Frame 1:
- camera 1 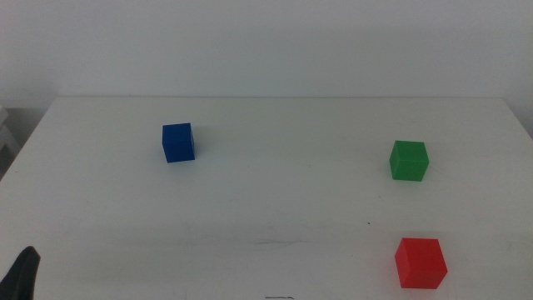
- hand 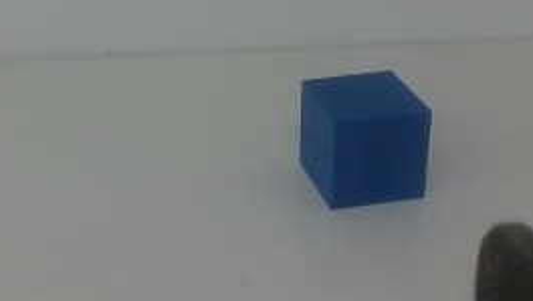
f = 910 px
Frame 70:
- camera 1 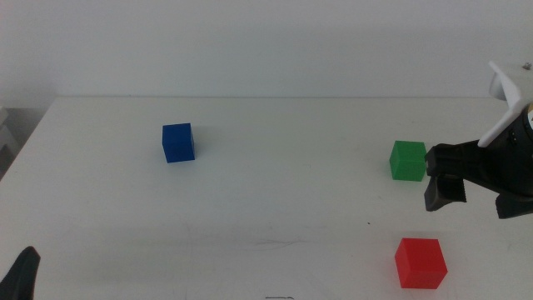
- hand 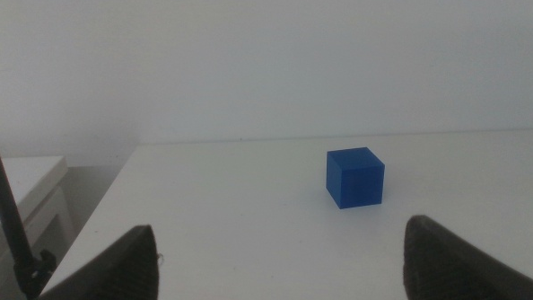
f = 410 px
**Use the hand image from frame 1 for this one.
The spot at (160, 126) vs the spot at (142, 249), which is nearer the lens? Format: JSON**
{"answer": "spot at (142, 249)"}

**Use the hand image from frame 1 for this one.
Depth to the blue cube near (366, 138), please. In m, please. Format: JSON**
{"answer_m": 0.457}

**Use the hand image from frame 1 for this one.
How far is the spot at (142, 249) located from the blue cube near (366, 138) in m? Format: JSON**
{"answer_m": 0.122}

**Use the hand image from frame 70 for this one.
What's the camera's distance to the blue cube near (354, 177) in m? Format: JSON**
{"answer_m": 0.448}

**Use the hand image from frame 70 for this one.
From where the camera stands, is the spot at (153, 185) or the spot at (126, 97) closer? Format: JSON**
{"answer": "spot at (153, 185)"}

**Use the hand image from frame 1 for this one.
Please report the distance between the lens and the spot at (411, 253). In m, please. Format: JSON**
{"answer_m": 0.447}

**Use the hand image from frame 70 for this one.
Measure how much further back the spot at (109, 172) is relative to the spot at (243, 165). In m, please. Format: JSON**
{"answer_m": 0.095}

